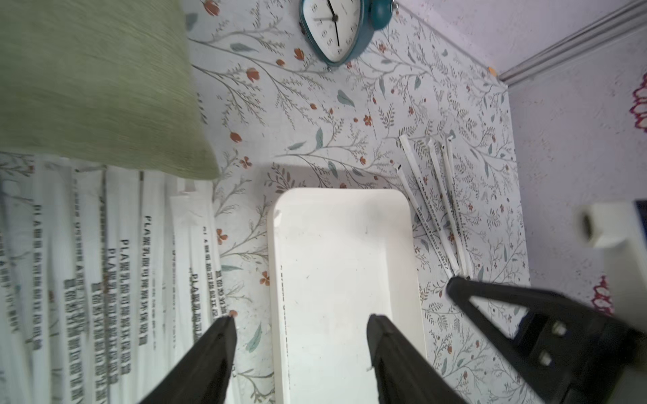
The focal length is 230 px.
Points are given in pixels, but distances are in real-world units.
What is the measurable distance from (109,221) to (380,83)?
0.366 metres

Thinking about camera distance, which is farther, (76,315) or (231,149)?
(231,149)

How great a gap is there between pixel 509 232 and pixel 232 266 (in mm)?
610

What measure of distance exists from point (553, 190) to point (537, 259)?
0.162m

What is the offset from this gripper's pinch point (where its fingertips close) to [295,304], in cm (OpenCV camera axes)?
(-1.3, 4.8, 13.2)

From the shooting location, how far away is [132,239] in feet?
0.569

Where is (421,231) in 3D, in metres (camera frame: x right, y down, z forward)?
(0.174, 0.046, 0.347)

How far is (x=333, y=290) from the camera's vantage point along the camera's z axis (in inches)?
9.98

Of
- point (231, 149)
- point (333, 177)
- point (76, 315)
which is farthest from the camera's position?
point (333, 177)

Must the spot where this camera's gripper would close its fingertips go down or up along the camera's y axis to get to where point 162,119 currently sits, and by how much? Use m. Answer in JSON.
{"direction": "up", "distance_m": 0.091}

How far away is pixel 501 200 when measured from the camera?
1.680 feet

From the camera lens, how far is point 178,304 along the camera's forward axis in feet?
0.595

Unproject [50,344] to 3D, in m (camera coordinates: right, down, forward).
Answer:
(-0.173, 0.092, 0.151)

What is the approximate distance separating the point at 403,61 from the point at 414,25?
94 mm

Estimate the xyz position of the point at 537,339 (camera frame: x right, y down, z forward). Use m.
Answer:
(0.159, 0.091, 0.156)

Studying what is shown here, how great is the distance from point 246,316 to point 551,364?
22.5 cm

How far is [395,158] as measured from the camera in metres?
0.341

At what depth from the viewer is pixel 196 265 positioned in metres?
0.192

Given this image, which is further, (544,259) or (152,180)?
(544,259)

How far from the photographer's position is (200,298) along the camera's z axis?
0.191 metres

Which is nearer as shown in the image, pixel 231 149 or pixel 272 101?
pixel 231 149

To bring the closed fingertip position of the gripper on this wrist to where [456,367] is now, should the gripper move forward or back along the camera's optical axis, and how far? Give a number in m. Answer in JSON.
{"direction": "back", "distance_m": 0.037}

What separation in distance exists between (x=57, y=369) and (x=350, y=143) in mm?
323

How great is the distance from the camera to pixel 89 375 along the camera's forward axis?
15.8 centimetres

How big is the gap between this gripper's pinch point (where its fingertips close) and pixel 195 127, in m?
0.123

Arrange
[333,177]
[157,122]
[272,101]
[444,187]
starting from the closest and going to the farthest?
[157,122], [272,101], [333,177], [444,187]

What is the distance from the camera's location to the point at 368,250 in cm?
28.8
